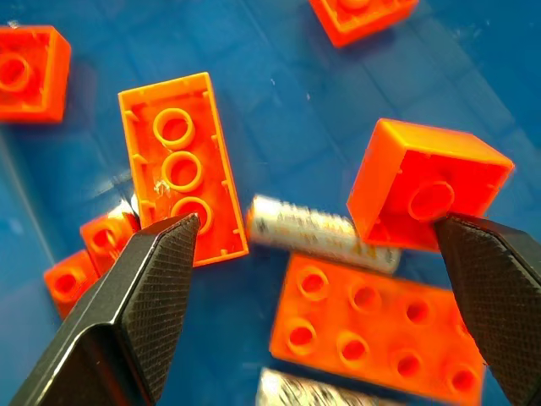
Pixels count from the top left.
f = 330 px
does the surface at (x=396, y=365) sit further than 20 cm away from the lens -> No
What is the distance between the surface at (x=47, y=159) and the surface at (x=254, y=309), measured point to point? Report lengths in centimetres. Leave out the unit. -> 9.1
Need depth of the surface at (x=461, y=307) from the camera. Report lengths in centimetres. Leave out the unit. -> 8.5
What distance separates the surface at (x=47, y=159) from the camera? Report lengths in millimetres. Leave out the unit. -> 120
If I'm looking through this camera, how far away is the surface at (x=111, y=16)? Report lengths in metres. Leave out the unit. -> 0.131
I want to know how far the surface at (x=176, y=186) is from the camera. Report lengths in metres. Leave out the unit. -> 0.109
